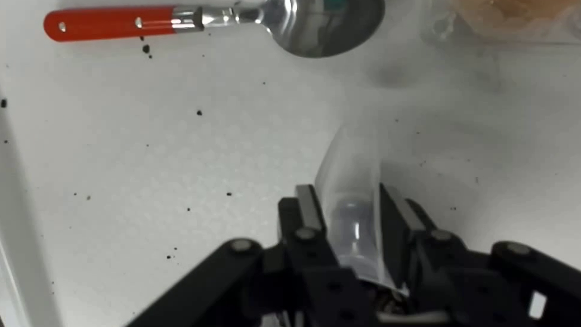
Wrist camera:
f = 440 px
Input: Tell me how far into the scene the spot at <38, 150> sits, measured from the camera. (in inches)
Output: 11.6
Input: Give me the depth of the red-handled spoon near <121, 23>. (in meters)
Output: 0.229
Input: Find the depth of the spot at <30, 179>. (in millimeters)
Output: 307
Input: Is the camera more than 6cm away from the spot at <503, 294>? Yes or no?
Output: yes
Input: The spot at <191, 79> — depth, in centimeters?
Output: 24.2
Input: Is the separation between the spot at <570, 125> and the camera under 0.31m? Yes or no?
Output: yes
